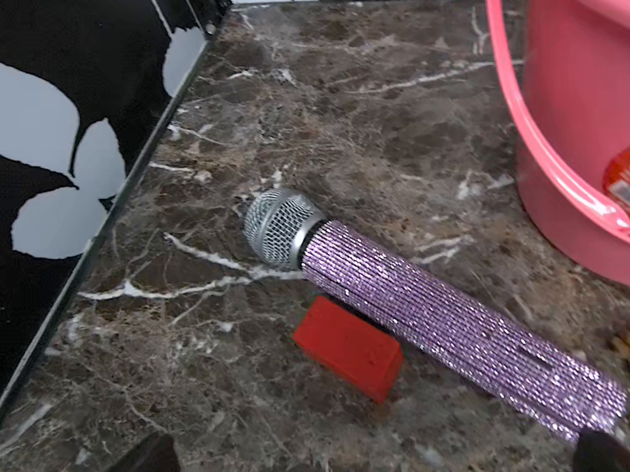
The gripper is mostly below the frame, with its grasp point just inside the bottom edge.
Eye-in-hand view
(1) Tell the distance of the fingers tips to the glittery microphone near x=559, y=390. Reply in plain English.
Solution: From the end effector fingertips to the glittery microphone it is 14.3 centimeters.
(2) aim check on the red block, tolerance 3 centimeters
Solution: no
(3) how much further forward from fingertips to the red block
Reply in plain English.
Solution: Along where the gripper points, the separation between its tips and the red block is 11.9 centimeters.
